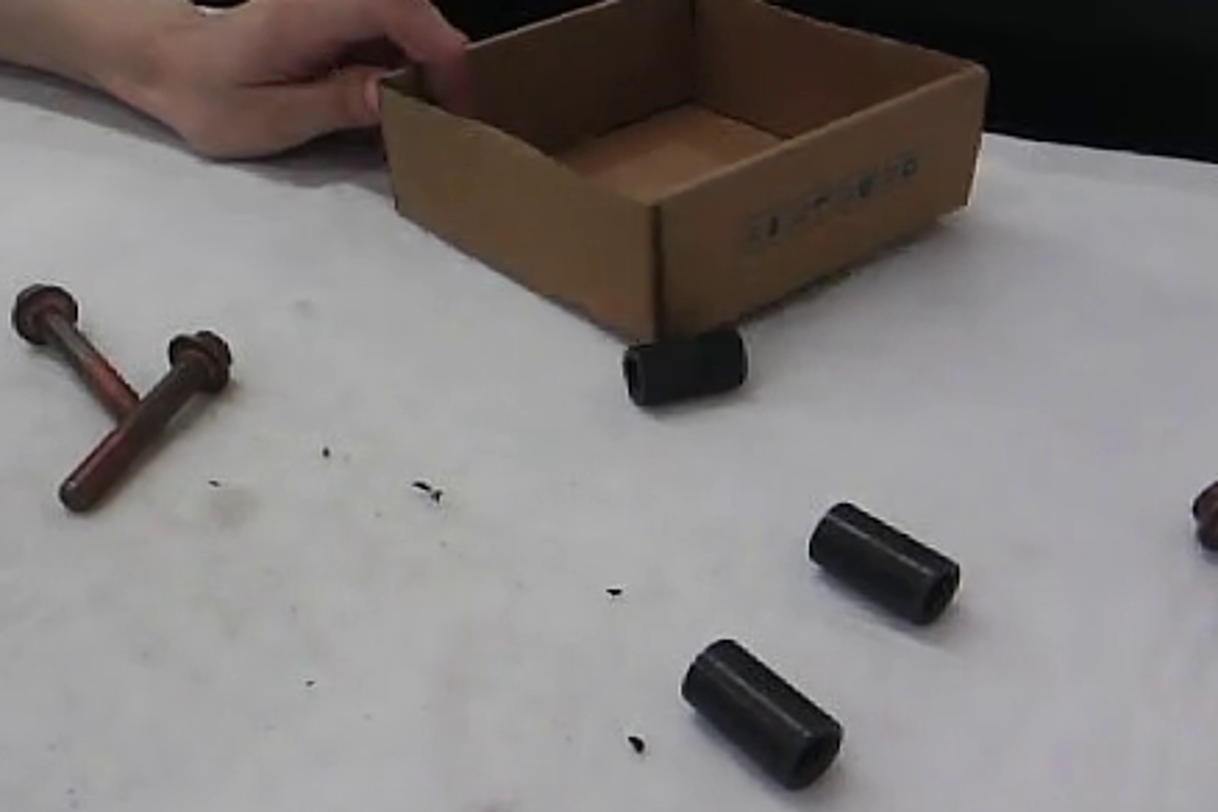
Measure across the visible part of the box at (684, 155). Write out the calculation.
Real size ≈ 18.3 cm
Edge pixels: (439, 235), (968, 64)
Size in pixels = √((968 − 439)² + (235 − 64)²) = 556 px
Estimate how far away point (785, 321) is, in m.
0.42
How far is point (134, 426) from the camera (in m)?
0.37
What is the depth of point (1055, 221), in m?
0.47
